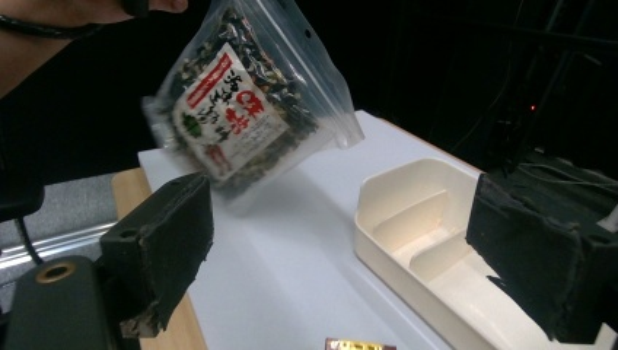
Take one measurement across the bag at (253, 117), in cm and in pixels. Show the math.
Physical size: about 17.2 cm
Edges: (202, 25), (283, 170)
Size in the image = sqrt((283 - 202)^2 + (170 - 25)^2) = 166 px
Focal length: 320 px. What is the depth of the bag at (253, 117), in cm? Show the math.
Depth = focal length * physical size / size in the image = 320 * 17.2 / 166 = 33.2 cm
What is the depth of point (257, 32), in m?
0.291
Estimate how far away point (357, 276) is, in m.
0.347
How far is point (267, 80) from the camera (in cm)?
30.4
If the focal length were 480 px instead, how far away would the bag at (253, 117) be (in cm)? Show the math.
Depth = focal length * physical size / size in the image = 480 * 17.2 / 166 = 49.7 cm
